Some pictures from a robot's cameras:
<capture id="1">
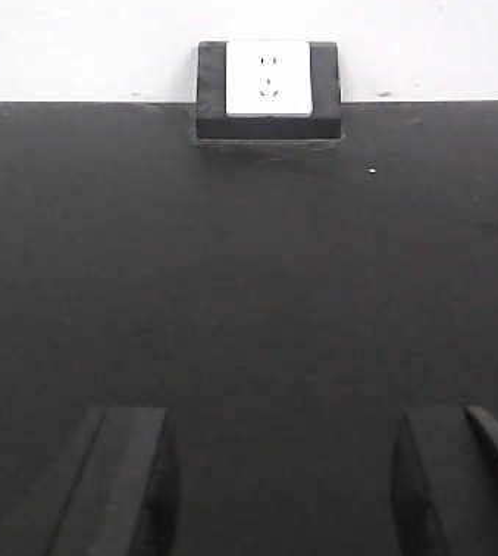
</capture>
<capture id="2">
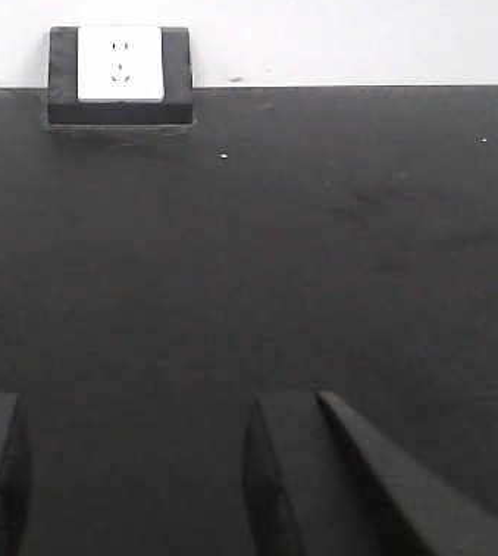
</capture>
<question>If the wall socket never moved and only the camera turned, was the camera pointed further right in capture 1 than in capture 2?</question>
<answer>no</answer>
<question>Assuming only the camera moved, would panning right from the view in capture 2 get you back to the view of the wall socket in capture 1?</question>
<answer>no</answer>
